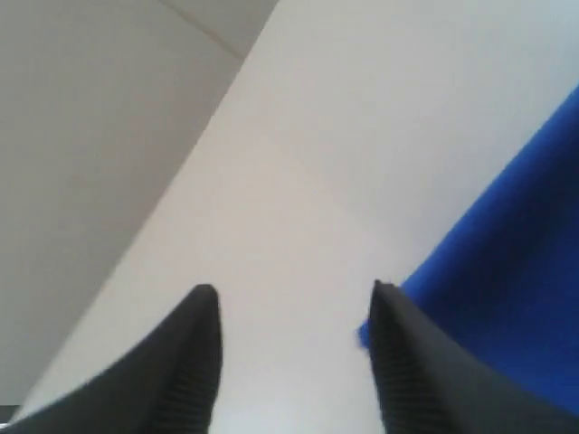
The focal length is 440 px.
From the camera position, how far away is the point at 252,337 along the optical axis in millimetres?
285

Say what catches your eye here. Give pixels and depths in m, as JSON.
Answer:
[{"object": "blue towel", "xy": [507, 272], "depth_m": 0.200}]

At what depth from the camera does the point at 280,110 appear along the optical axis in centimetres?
34.8

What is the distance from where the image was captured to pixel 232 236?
33.3 cm

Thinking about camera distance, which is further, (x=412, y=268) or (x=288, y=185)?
(x=288, y=185)

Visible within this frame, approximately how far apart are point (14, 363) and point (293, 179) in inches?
15.06

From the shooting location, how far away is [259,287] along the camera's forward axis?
298 millimetres

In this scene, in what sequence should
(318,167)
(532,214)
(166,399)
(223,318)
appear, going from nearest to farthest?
(166,399)
(223,318)
(532,214)
(318,167)

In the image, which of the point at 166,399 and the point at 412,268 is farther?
the point at 412,268

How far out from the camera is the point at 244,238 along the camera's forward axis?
32.4 cm

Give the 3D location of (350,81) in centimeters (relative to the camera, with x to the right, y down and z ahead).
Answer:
(4.3, -8.0, 30.9)

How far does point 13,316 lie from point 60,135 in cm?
19.8

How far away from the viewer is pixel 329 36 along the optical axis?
13.35 inches

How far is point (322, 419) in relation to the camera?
237 millimetres

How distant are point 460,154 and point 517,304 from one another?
0.083m

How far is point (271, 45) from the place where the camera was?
0.384 metres

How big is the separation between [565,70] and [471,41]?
0.185 ft

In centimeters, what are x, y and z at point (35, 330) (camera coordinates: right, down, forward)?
(-26.3, 13.9, 47.0)
